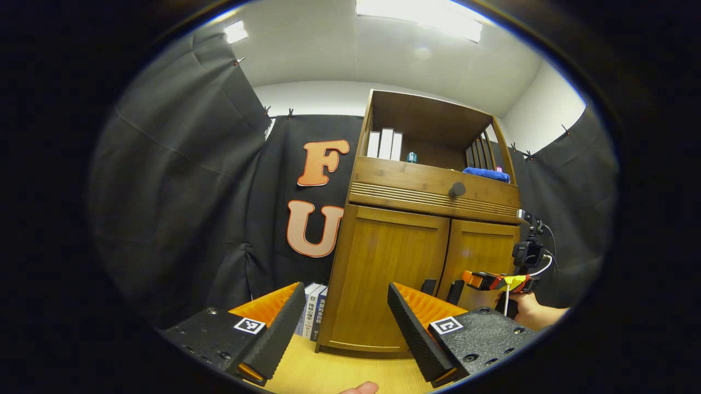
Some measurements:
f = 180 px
Kindly provide the distance between pixel 478,264 and the wooden shoe cabinet at 421,257. Reply in plain English.
The segment joining pixel 478,264 and the wooden shoe cabinet at 421,257 has a length of 19.9cm.
Kindly provide the distance between the black knob at 457,190 and the blue cloth at 486,174. Reply in plain English.
The segment joining the black knob at 457,190 and the blue cloth at 486,174 has a length of 19.5cm.
Kindly provide the distance between pixel 486,254 and pixel 371,222. Reply in plain English.
The segment joining pixel 486,254 and pixel 371,222 has a length of 37.0cm.
Kindly provide the distance between pixel 315,178 and pixel 309,208. Reply in plain English.
The segment joining pixel 315,178 and pixel 309,208 has a length of 19.3cm.
Kindly provide the distance between pixel 403,179 and pixel 355,196. Reply in plain English.
The segment joining pixel 403,179 and pixel 355,196 has a length of 14.0cm.
The blue cloth at 486,174 closer than 80cm to the lens?
Yes.
Which is more close to camera, pixel 309,208 or the wooden shoe cabinet at 421,257? Reply in plain English.
Comparing pixel 309,208 with the wooden shoe cabinet at 421,257, the nearer to the camera is the wooden shoe cabinet at 421,257.
Estimate the camera's range to the black knob at 457,190. Reply in plain English.
Along the camera's viewing axis, the black knob at 457,190 is 39.9cm out.
